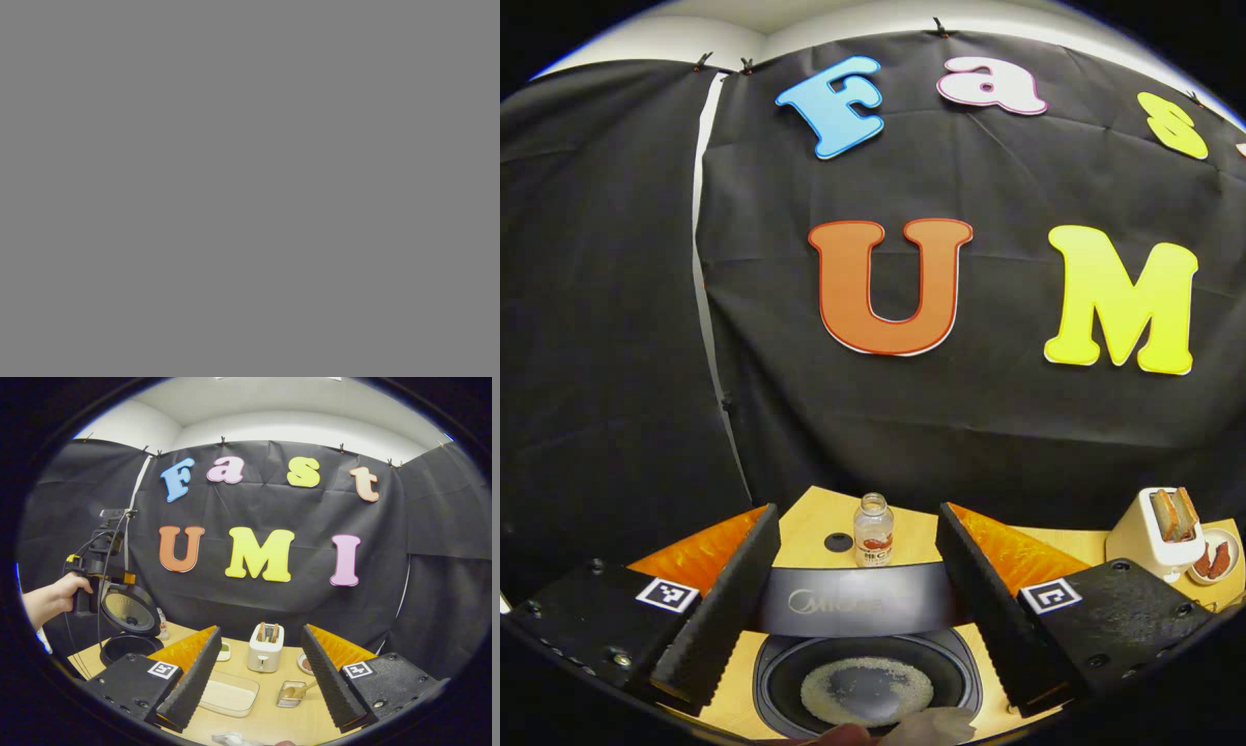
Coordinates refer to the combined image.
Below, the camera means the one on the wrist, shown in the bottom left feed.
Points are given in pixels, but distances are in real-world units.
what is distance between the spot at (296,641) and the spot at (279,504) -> 89.7 centimeters
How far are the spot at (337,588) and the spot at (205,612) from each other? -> 77.7 centimeters
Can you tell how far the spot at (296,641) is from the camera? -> 81.9 centimeters
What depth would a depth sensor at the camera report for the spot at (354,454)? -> 71.6 centimeters
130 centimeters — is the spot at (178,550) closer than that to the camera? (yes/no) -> yes
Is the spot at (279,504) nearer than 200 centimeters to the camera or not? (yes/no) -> yes
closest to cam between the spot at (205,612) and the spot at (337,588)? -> the spot at (337,588)
